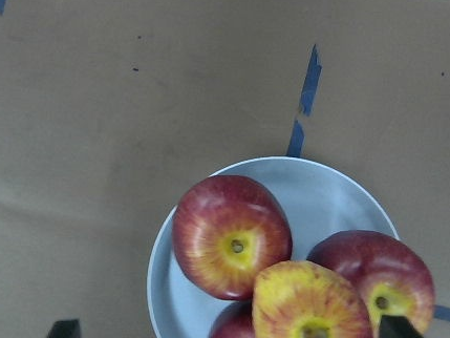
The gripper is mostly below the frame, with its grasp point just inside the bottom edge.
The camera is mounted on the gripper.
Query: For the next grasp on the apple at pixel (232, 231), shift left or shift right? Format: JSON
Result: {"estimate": "right"}
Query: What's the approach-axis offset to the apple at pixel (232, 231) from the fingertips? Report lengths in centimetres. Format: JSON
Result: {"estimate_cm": 12.7}
